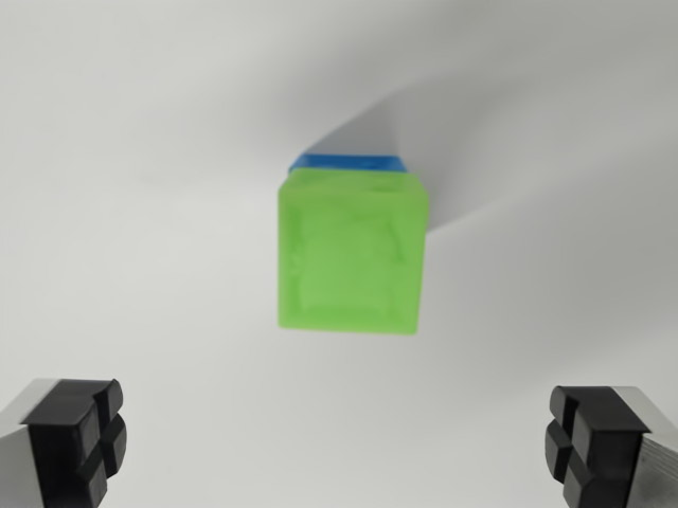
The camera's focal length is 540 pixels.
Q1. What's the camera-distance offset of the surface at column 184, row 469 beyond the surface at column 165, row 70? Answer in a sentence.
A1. How much farther the surface at column 184, row 469 is than the surface at column 165, row 70 from the camera: 3.0 inches.

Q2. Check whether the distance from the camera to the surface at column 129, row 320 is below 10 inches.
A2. No

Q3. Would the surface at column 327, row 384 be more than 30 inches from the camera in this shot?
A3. No

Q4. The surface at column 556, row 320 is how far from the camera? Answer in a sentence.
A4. Judging by eye, the surface at column 556, row 320 is 12.6 inches from the camera.

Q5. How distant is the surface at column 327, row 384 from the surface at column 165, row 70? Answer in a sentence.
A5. Going straight from the surface at column 165, row 70 to the surface at column 327, row 384 covers 8.0 inches.

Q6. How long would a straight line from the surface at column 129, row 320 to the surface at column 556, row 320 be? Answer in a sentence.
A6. Measured in 3D, the distance from the surface at column 129, row 320 to the surface at column 556, row 320 is 10.0 inches.

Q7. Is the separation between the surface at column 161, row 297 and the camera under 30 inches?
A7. Yes

